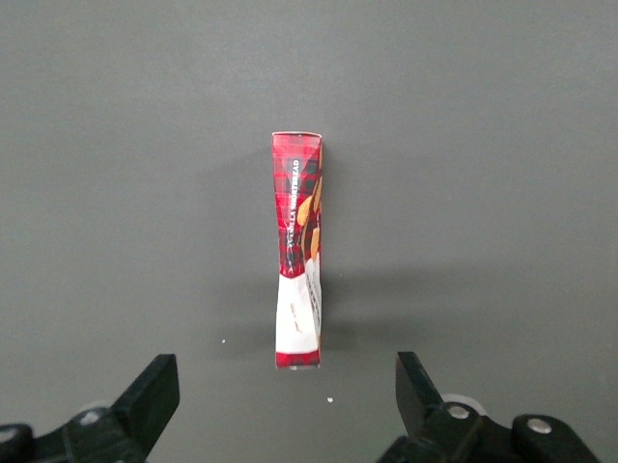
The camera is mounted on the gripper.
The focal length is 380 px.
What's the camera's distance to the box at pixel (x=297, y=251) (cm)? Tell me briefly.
Measured from the camera, the box at pixel (x=297, y=251) is 32.2 centimeters away.
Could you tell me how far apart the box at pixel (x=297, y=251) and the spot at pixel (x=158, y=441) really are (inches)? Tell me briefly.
Between the box at pixel (x=297, y=251) and the spot at pixel (x=158, y=441), the distance is 13.6 inches.
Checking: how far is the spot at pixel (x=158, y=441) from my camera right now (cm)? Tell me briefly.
Along the camera's viewing axis, the spot at pixel (x=158, y=441) is 47.5 centimeters out.
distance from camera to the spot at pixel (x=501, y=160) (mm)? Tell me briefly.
The spot at pixel (x=501, y=160) sits 413 millimeters from the camera.
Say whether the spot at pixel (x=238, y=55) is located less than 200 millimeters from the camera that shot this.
nope
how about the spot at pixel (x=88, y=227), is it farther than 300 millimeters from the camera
yep
